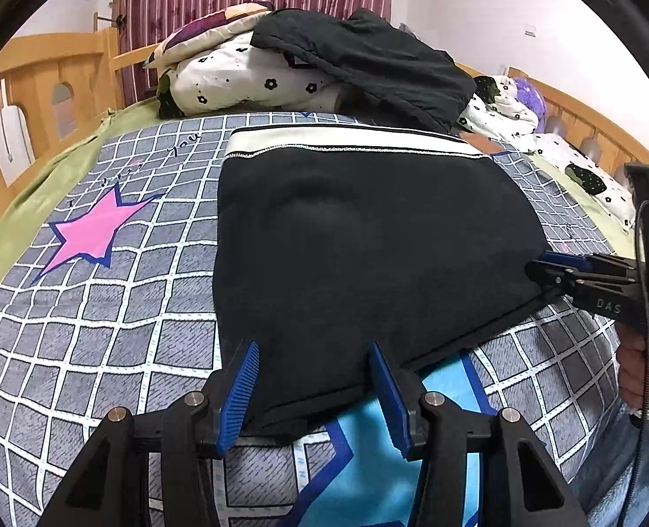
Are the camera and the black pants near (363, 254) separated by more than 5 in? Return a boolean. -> true
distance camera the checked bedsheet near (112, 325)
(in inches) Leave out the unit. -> 5.7
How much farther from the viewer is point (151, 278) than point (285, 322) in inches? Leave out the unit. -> 1.8
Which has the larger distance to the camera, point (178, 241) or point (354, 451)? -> point (178, 241)
